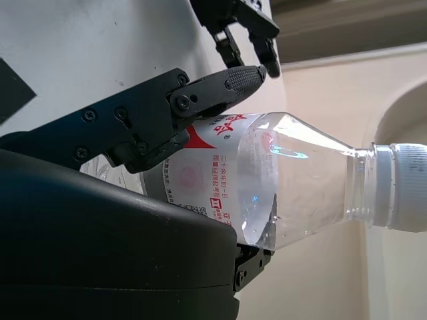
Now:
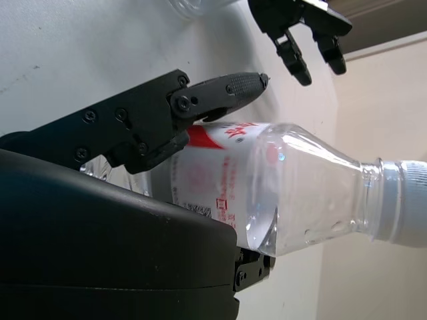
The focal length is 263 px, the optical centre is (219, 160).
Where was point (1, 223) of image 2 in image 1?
on the gripper
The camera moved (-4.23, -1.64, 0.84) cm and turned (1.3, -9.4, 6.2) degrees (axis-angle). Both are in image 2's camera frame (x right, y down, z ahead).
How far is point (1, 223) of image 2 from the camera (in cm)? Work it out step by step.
Same point in image 1: it moves with the camera, so can't triangulate
Depth ≈ 4.7 cm
